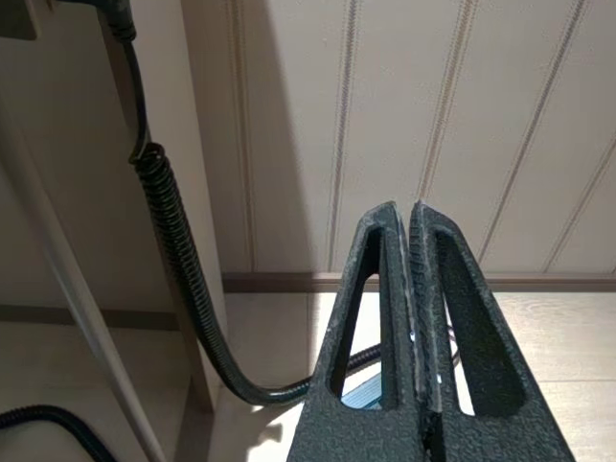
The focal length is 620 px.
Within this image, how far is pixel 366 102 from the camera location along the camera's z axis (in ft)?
2.644

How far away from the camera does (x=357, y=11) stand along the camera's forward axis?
0.696 m

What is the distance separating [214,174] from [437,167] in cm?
32.9

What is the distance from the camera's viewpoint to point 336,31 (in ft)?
2.359

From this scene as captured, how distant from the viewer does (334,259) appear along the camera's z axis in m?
1.107

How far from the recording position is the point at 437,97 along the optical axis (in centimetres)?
79.7

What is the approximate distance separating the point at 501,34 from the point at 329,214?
399 millimetres

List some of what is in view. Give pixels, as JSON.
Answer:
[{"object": "black coiled cable", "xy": [173, 223]}]

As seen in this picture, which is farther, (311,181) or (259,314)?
(259,314)

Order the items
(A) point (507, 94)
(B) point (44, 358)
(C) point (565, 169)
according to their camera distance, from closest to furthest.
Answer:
(A) point (507, 94) → (C) point (565, 169) → (B) point (44, 358)

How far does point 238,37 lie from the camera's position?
72.8 centimetres

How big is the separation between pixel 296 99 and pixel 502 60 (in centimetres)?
26.2

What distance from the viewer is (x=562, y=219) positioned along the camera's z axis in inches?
40.15

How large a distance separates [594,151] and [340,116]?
38.4 centimetres

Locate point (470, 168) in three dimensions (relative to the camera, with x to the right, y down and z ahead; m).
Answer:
(0.241, -0.095, 0.911)

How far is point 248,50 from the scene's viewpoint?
0.742 metres

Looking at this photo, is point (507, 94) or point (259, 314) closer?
point (507, 94)

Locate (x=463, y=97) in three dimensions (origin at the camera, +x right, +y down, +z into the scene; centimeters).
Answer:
(20.1, -17.5, 79.7)
